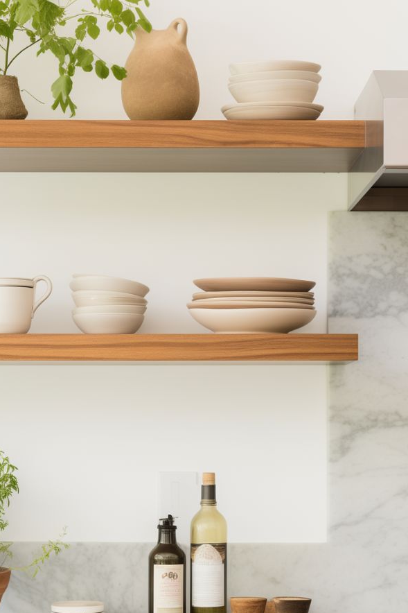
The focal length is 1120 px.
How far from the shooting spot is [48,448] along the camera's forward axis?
249cm

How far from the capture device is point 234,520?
8.17 ft

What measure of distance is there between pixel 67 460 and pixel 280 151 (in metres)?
0.83

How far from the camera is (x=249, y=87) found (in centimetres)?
232

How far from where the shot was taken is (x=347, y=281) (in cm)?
254

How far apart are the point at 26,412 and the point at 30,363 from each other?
0.11 meters

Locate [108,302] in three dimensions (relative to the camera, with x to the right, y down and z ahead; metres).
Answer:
(-0.20, -0.01, 2.28)

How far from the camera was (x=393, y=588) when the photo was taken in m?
2.46

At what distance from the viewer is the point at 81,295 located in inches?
90.0

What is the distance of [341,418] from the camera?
2505 mm

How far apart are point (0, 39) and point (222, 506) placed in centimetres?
117

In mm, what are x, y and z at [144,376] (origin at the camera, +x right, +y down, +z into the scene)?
(-135, 159, 2517)

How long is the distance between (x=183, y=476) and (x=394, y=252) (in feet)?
2.27

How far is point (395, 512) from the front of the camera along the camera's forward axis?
8.15 feet

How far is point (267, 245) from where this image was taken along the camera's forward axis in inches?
101

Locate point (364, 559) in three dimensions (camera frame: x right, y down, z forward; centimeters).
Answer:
(36, 56, 247)

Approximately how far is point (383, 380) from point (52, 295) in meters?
0.77

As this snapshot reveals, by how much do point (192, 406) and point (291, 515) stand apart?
33 cm
